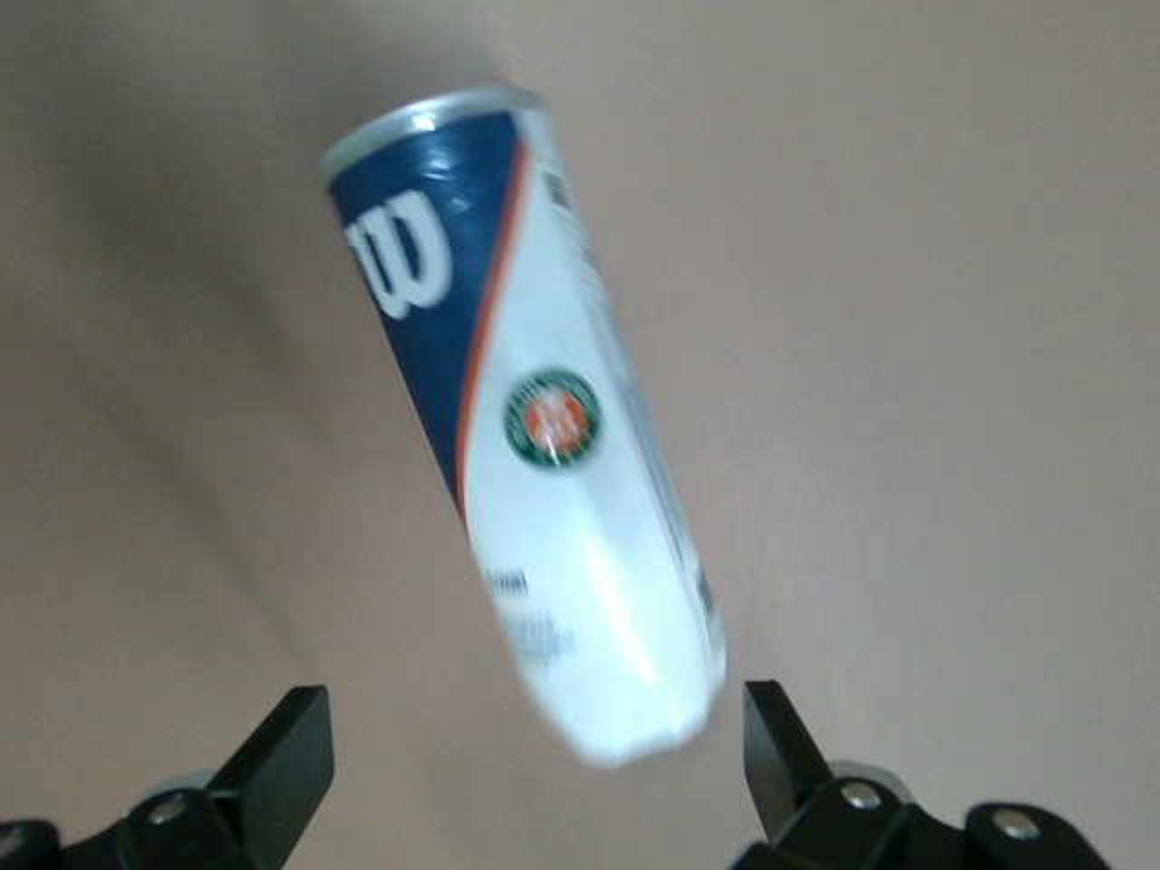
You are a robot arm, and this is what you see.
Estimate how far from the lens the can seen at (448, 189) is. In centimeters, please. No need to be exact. 18 centimeters
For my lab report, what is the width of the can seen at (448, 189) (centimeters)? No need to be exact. 6 centimeters
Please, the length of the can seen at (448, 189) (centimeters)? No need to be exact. 19 centimeters
